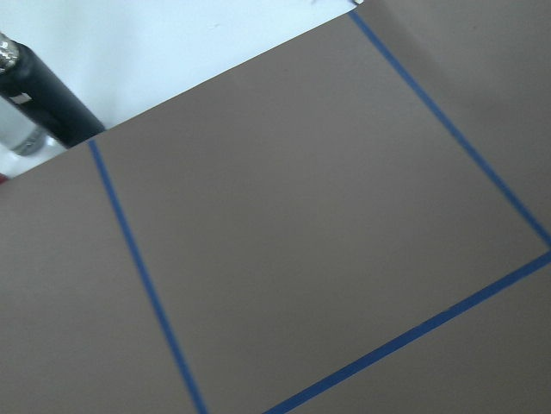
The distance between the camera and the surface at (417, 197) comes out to 44 centimetres.
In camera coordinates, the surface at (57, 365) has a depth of 41 centimetres.
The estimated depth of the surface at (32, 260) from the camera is 45 centimetres.
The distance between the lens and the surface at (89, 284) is 44 centimetres.
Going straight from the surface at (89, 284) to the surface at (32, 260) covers 8 centimetres.
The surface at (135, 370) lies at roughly 40 centimetres from the camera.
